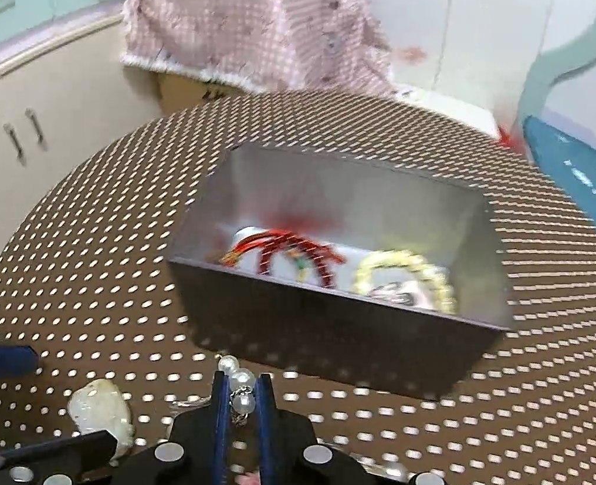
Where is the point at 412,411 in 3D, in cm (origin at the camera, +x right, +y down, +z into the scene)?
(6.0, 8.1, 16.2)

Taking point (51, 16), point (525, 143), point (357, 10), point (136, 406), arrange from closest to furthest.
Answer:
point (136, 406) < point (51, 16) < point (357, 10) < point (525, 143)

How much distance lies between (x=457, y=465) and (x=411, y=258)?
4.97 inches

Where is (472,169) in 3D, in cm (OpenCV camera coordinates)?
(17.6, -7.6, 33.0)

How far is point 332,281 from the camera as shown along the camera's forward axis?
212mm

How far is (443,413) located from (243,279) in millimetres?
124

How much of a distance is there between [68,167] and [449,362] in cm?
101.9

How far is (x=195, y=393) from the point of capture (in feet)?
0.528

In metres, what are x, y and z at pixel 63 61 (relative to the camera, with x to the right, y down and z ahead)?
(-0.567, -0.496, 0.707)

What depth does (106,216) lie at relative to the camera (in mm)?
253

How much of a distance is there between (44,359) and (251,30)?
89.9 centimetres

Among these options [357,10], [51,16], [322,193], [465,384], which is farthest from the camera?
[357,10]

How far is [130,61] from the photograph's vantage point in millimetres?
892

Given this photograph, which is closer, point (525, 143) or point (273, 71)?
point (273, 71)

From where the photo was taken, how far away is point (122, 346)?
0.175 m

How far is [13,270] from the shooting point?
0.685ft

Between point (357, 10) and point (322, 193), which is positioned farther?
point (357, 10)

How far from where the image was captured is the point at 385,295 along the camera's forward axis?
205 mm

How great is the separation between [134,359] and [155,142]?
238 mm

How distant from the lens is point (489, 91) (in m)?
1.284

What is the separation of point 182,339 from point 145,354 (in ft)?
0.074

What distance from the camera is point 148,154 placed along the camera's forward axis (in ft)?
1.044
